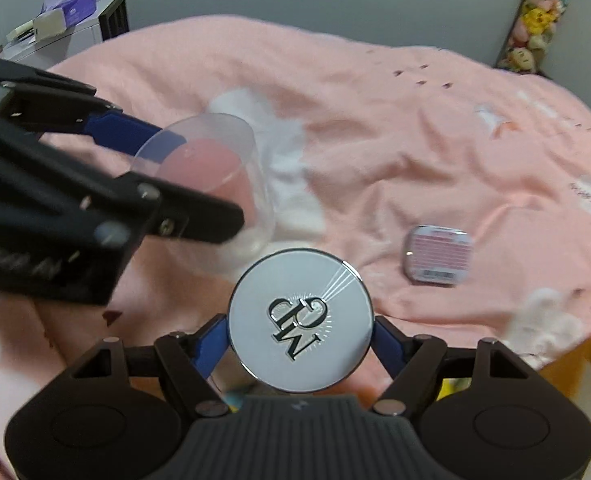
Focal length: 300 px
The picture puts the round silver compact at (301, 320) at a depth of 5.1 inches.
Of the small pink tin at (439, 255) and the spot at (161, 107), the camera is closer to the spot at (161, 107).
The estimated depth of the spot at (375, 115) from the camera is 10.1 inches.
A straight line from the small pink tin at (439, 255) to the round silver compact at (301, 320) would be 6.4 inches long.
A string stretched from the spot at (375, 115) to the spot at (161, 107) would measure 7.2 inches.
